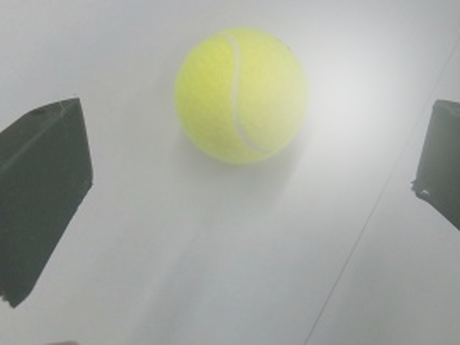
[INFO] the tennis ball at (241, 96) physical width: 6.1 centimeters.
